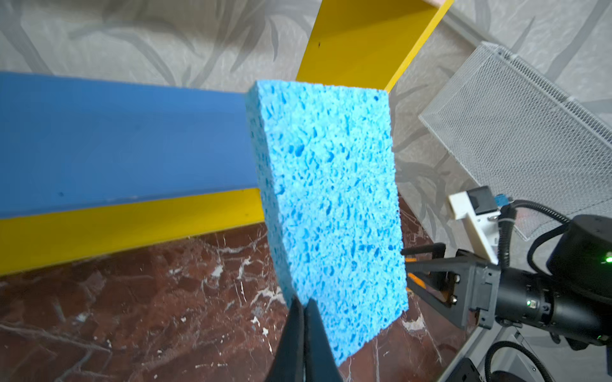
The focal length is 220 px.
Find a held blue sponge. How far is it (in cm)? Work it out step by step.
Position in the image: (327, 205)
Edge pixels: (315, 84), (344, 361)
Size in the image = sqrt((344 - 315)^2 + (361 - 84)^2) = 279 px
Actual size ≈ 12.1 cm
Distance from the camera = focal length * actual size / size in the image = 220 * 12.1 / 279 = 9.5 cm
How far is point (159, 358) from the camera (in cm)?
29.5
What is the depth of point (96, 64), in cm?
41.0
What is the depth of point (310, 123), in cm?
9.5
